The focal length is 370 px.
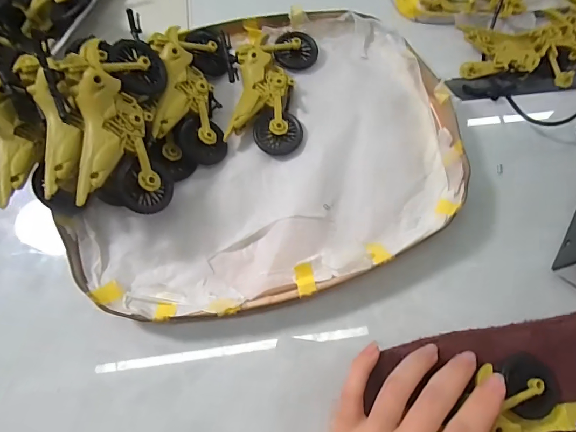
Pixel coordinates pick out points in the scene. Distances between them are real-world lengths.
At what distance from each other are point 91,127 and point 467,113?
290mm

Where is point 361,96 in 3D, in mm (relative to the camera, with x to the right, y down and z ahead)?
(64, -103, 320)

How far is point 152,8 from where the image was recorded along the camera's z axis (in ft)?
1.18

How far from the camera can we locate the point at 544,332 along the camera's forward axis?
0.780 feet

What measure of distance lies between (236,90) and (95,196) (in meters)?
0.14

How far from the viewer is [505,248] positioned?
0.889 feet

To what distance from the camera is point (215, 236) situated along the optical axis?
0.28m

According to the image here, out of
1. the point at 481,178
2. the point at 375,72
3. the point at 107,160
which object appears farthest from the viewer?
the point at 375,72

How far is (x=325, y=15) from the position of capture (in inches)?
13.06

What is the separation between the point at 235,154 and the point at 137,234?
0.10 meters

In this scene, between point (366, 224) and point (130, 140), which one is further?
point (366, 224)

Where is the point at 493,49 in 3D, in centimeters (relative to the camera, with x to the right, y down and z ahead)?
(18.6, -15.1, 32.6)

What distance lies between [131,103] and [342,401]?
233 millimetres

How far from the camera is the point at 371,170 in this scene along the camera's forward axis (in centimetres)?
29.6

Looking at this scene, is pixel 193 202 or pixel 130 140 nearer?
pixel 130 140

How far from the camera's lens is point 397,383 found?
21.7 cm

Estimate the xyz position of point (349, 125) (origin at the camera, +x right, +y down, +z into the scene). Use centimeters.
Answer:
(5.2, -7.6, 31.0)

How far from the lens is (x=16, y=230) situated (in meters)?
0.28

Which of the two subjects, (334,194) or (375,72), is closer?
(334,194)

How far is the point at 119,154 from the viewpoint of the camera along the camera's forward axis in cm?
24.2

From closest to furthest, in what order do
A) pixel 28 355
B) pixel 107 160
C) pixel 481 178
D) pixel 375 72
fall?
pixel 107 160
pixel 28 355
pixel 481 178
pixel 375 72

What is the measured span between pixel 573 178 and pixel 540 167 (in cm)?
2.5

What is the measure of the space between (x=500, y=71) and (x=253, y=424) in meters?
0.35
